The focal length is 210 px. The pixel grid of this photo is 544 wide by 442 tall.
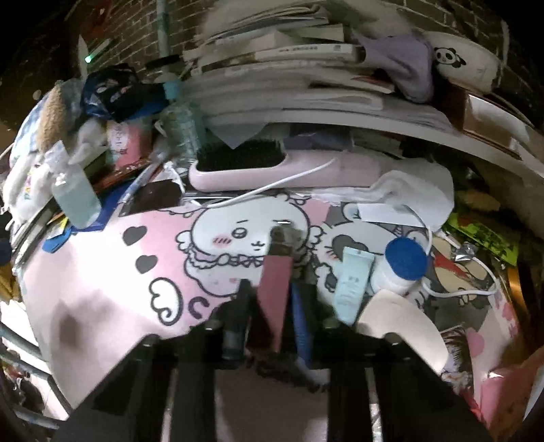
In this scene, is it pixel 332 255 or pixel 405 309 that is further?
pixel 332 255

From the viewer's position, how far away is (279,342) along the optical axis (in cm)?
9.6

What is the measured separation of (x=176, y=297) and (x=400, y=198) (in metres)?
0.221

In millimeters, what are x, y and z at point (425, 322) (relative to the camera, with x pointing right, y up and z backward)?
(92, -55, -90)

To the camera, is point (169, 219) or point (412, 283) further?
point (169, 219)

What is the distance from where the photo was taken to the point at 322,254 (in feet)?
0.497

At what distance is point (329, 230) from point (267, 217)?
0.054m

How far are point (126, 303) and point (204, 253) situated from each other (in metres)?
0.075

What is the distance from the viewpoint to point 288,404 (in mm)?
83

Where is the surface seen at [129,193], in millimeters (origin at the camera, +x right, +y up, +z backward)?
(-167, 43, -200)

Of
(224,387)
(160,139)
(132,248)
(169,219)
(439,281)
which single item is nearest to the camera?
(224,387)

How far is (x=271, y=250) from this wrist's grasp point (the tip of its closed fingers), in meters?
0.024

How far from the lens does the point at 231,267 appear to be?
0.478ft

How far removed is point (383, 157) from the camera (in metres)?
0.204

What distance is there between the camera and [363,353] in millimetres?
61

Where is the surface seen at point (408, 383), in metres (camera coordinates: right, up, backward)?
(0.044, -0.049, -0.042)

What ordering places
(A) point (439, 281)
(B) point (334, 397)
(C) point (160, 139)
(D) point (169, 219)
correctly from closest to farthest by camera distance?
(B) point (334, 397), (A) point (439, 281), (D) point (169, 219), (C) point (160, 139)

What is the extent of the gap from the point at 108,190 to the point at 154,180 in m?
0.076

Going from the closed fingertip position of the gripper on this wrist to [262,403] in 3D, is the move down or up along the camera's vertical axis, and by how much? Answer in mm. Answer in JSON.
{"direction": "down", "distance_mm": 57}

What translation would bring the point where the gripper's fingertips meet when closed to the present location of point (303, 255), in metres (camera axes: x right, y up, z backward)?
(0.022, 0.018, -0.022)

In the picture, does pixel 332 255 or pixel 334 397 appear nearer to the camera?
pixel 334 397

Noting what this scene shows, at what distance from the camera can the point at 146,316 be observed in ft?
0.384

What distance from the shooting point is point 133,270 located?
142 mm

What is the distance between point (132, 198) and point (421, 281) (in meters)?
0.298

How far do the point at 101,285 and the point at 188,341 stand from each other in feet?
0.425

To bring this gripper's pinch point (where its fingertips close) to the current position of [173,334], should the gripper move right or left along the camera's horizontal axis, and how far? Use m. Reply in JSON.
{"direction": "left", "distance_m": 0.064}

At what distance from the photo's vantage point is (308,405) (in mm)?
82
